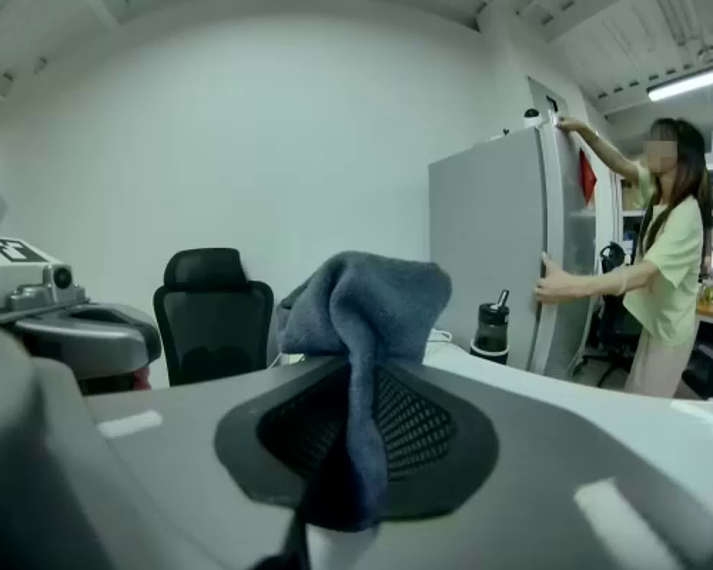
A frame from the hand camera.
> Work out how far the surface at (x=228, y=230) is from the camera's viewpoint.
(a) 0.35 meters (b) 0.83 meters (c) 0.54 meters (d) 0.23 meters
b
> depth from camera for the surface at (x=321, y=150)
(a) 0.83 meters (b) 0.28 meters (c) 0.48 meters
a
> In this image, is the surface at (x=536, y=118) over 1 meter away from the camera?
(a) Yes (b) No
b
> Is the surface at (x=555, y=231) located more distant from the camera compared to the surface at (x=372, y=103)?
(a) Yes (b) No
b
